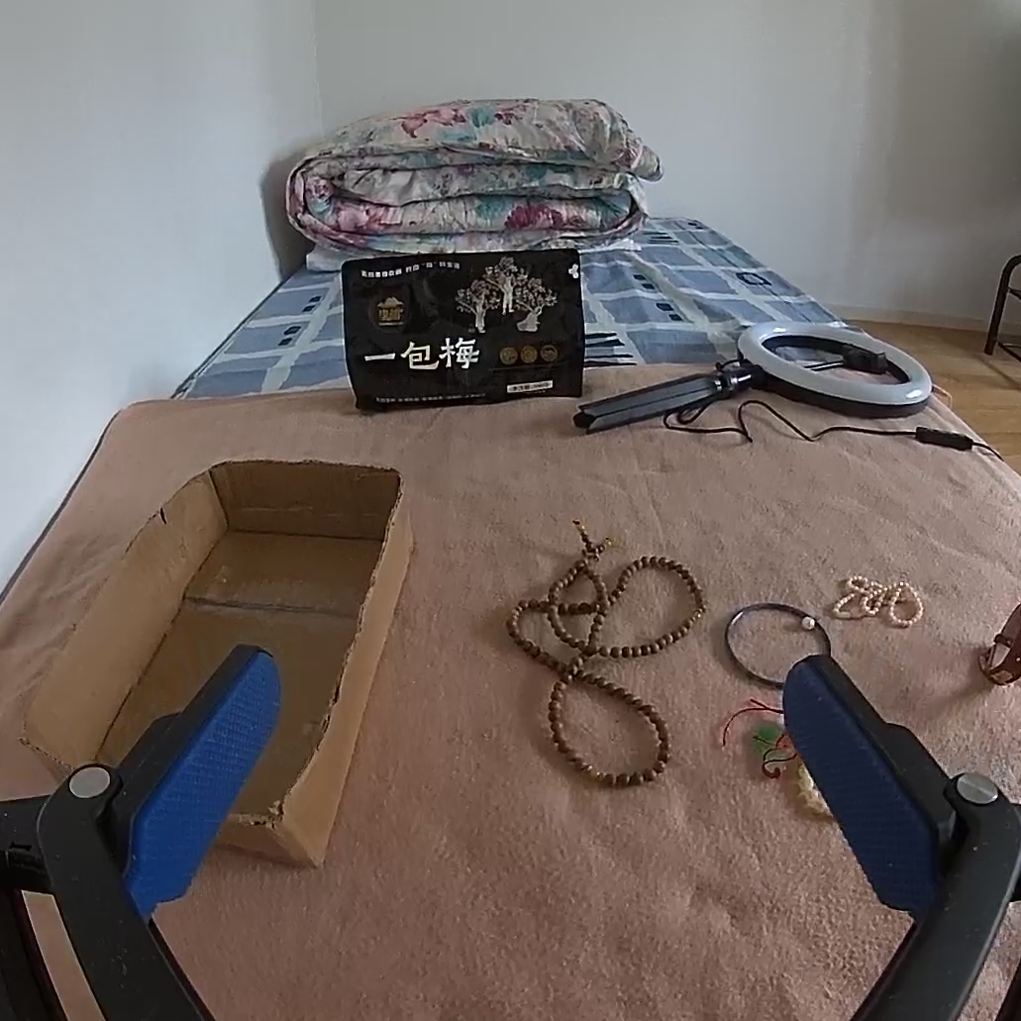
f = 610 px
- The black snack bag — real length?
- 23.3 centimeters
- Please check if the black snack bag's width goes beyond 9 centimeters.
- Yes
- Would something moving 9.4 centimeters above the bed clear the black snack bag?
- No
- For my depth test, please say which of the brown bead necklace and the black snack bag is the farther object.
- The black snack bag
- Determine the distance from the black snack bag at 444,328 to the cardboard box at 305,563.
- 27.7 centimeters
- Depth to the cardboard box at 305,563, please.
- 41.2 centimeters
